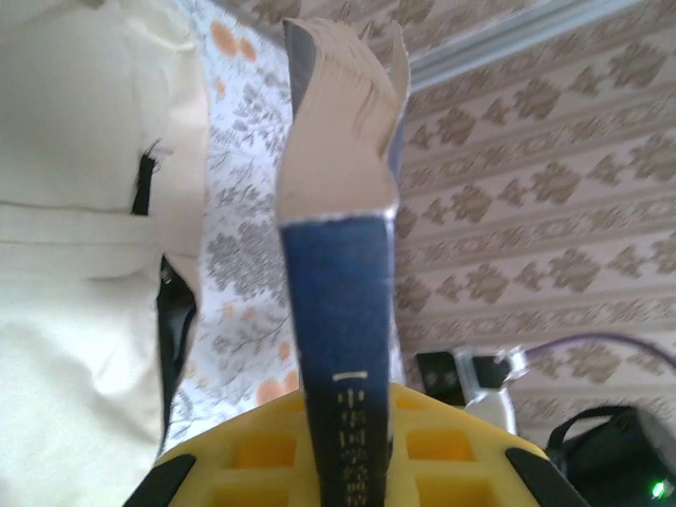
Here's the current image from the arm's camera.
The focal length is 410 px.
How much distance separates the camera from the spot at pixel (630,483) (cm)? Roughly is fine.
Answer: 25 cm
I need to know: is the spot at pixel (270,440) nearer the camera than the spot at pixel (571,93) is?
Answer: yep
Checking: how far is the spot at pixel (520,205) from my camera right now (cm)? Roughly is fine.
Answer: 67 cm
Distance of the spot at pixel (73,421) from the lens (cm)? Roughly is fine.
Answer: 23 cm
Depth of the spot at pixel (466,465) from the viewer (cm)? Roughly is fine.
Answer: 6 cm
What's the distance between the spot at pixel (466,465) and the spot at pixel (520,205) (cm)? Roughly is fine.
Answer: 68 cm
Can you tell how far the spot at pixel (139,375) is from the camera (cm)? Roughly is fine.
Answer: 27 cm
